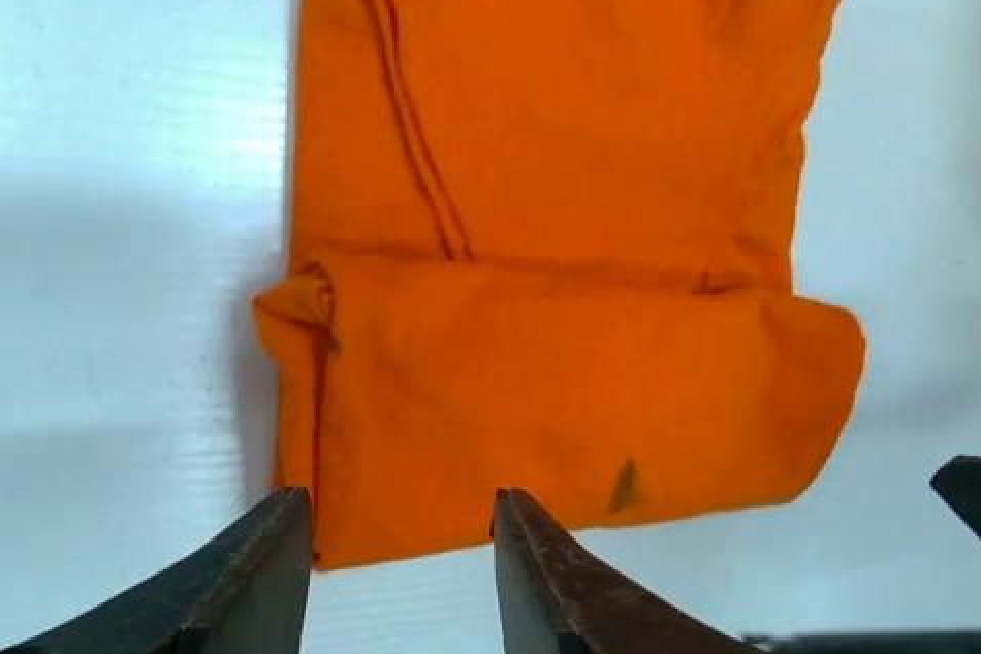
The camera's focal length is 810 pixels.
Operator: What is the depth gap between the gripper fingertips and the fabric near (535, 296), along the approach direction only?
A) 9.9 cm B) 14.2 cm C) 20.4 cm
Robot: A)
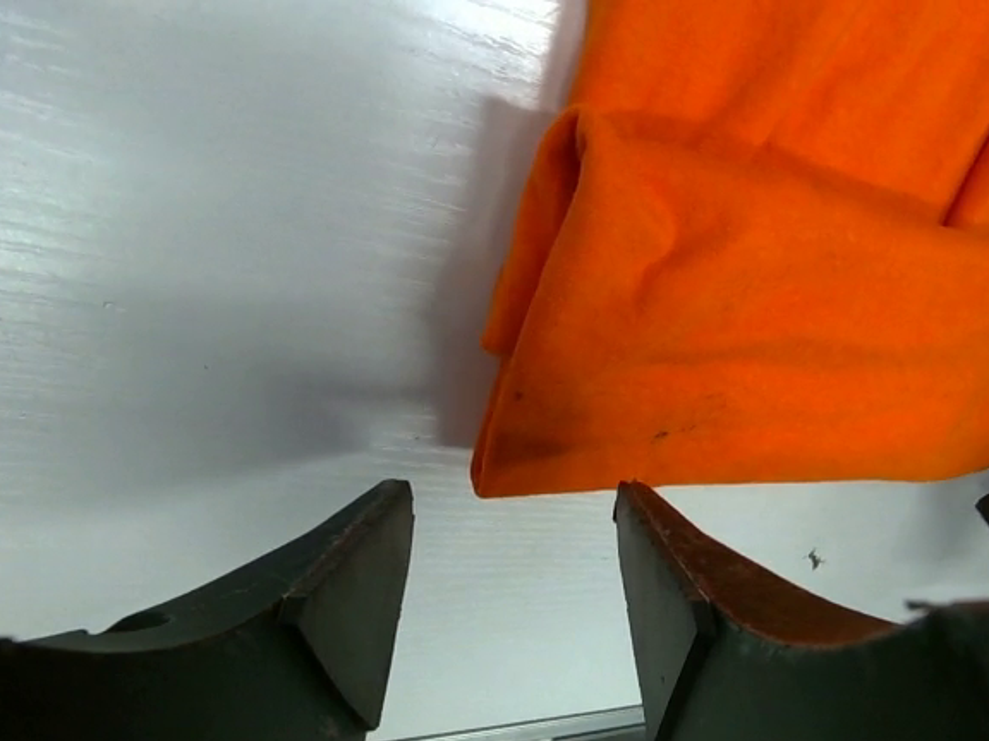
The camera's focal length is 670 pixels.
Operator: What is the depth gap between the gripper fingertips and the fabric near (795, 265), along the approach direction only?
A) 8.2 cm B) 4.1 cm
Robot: B)
